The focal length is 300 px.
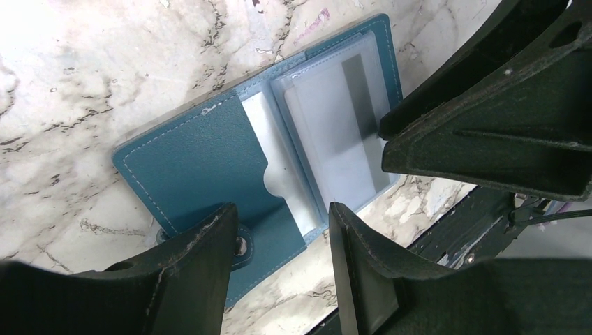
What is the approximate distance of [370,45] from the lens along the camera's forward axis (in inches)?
6.43

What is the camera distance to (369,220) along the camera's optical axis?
0.729 ft

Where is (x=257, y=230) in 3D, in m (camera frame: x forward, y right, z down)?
(0.162, -0.022, 0.032)

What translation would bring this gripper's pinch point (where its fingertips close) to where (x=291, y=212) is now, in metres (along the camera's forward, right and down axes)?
(0.024, 0.003, 0.005)

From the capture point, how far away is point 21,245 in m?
0.113

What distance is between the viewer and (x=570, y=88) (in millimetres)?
110

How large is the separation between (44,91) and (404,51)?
0.187 metres

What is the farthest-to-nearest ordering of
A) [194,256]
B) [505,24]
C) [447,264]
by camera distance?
[447,264]
[505,24]
[194,256]

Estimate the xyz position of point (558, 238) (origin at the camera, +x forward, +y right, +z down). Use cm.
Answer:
(47.9, 41.6, 10.8)

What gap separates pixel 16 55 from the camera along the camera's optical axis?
0.099 meters

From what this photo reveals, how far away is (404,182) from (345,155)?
0.083 m

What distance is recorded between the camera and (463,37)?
0.728ft

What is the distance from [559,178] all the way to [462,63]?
0.066 meters

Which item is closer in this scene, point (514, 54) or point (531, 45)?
point (531, 45)

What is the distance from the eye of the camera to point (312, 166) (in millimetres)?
162

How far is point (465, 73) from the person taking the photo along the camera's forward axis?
0.149m

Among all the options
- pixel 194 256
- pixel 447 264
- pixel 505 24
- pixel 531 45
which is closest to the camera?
pixel 194 256

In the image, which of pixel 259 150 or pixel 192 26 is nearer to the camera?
pixel 192 26

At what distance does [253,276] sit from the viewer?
169 mm

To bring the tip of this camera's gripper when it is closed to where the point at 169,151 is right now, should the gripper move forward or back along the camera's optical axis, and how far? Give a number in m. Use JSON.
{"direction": "back", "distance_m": 0.022}

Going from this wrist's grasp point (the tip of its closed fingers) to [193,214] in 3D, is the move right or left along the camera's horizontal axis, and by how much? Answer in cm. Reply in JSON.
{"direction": "left", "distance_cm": 4.2}

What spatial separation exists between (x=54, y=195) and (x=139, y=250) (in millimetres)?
41

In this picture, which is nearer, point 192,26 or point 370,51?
point 192,26

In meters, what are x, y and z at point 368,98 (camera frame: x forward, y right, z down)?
(0.171, 0.039, -0.041)

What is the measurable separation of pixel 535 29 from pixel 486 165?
0.065 meters

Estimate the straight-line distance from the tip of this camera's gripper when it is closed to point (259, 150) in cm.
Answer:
3.2

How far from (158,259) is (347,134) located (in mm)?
119
